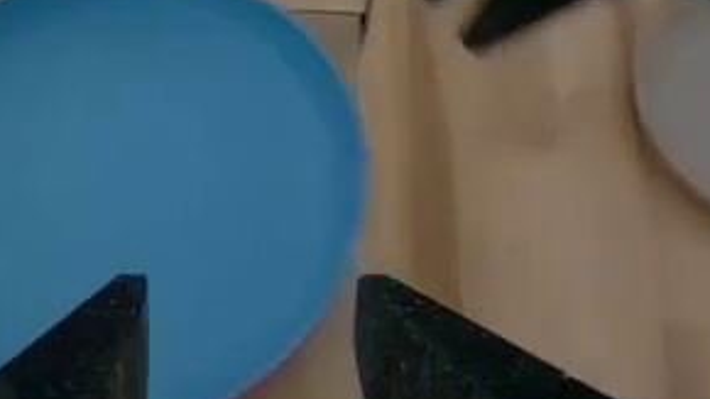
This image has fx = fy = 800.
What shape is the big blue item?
Round

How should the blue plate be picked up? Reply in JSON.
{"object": "blue plate", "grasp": "pinch the rim", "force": "gentle", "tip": "keep it level while lifting"}

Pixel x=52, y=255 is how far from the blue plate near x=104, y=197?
Estimated: 3.1 centimeters.

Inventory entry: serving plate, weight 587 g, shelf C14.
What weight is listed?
The listed weight is 587 g.

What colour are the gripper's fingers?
Black

